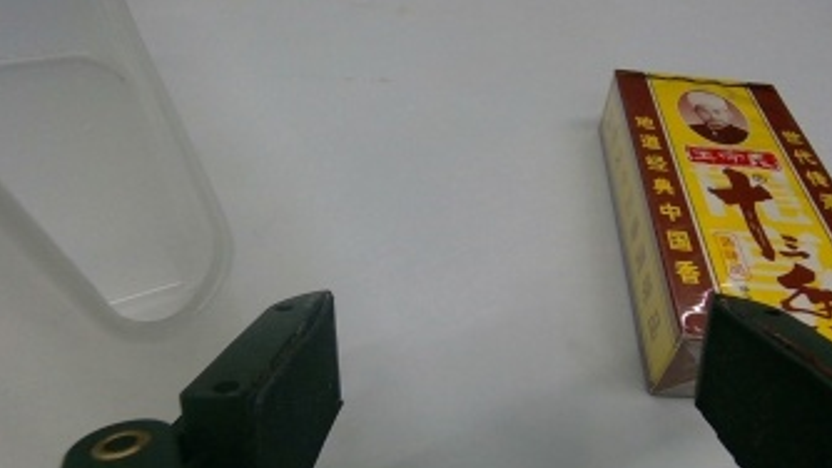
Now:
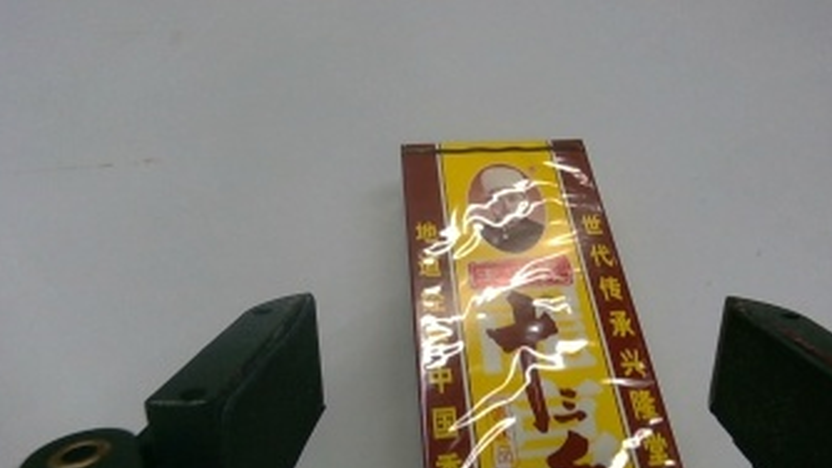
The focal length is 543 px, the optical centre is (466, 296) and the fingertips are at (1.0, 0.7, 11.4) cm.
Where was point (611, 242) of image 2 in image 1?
[811, 150]
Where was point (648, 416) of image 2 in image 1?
out of view
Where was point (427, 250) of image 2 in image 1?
[646, 133]
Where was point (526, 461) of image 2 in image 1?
[758, 277]
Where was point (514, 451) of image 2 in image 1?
[745, 268]
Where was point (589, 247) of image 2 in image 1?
[791, 150]
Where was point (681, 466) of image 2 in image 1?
out of view
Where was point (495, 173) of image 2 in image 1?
[699, 95]
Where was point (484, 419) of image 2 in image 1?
[714, 243]
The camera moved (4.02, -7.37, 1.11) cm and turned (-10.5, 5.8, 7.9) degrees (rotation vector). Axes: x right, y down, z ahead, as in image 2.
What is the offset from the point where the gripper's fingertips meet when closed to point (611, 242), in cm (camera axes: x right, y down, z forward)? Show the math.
Same point in image 1: (811, 150)
Lens distortion: small
With the camera's turn undone = (811, 150) rotated by (10.5, -5.8, -7.9) degrees = (731, 4)
Shift in y = 4 − 242 = -238 px
Pixels from centre = 4 − 296 = -292 px
Depth = (focal length × move down − pixels from centre × move ahead) ÷ shift = (543 × (-7.37) − (-292) × 1.11) ÷ (-238) = (-4001.91 − (-324.12)) ÷ (-238) = -3677.79 ÷ (-238) = 15.5 cm
Right of the camera = (x − centre x) × depth ÷ focal length = (611 − 466) × 15.5 ÷ 543 = 4.1 cm
Down from the camera = (y − centre y) × depth ÷ focal length = (242 − 296) × 15.5 ÷ 543 = -1.5 cm
From the fingertips = (right, down, depth) − fingertips = (4.1, -1.5, 15.5) − (1.0, 0.7, 11.4) = (3.1, -2.2, 4.1) cm
Between the fingers? no
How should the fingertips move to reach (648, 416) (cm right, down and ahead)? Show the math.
Same point in image 1: out of view, so can't triangulate
Depth ≈ 12.7 cm
Right of the camera = (x − centre x) × depth ÷ focal length = (648 − 466) × 12.7 ÷ 543 = 4.3 cm
Down from the camera = (y − centre y) × depth ÷ focal length = (416 − 296) × 12.7 ÷ 543 = 2.8 cm
From the fingertips = (right, down, depth) − fingertips = (4.3, 2.8, 12.7) − (1.0, 0.7, 11.4) = (3.3, 2.1, 1.3) cm
Between the fingers? no
